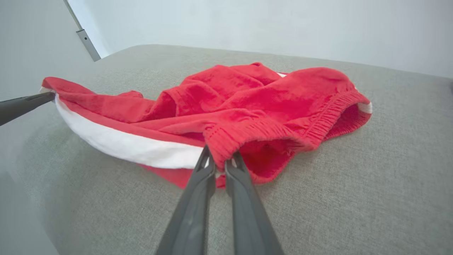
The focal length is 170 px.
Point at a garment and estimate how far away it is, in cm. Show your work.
Position in the image: (263, 98)
Edges: (80, 135), (370, 115)
Apparent size = sqrt((370 - 80)^2 + (135 - 115)^2) = 291 px
Real size ≈ 32.7 cm
Depth = focal length * real size / apparent size = 170 * 32.7 / 291 = 19.1 cm
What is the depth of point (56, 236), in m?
0.173
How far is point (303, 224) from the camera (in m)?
0.142
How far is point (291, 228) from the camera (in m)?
0.141
